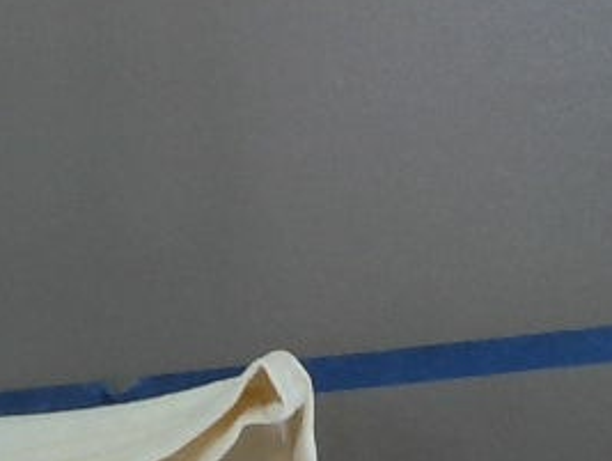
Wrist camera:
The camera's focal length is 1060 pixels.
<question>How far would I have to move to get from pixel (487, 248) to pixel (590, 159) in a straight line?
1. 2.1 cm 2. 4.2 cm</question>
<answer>2</answer>
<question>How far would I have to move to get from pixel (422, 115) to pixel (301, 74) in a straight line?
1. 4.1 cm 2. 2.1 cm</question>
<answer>1</answer>
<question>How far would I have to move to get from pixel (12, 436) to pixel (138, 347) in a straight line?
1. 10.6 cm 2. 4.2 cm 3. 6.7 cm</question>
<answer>2</answer>
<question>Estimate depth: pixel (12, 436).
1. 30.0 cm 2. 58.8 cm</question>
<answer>1</answer>
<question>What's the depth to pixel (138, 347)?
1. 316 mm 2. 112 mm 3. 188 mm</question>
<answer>1</answer>
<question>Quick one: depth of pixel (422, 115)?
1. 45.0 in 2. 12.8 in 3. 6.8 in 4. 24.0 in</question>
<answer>2</answer>
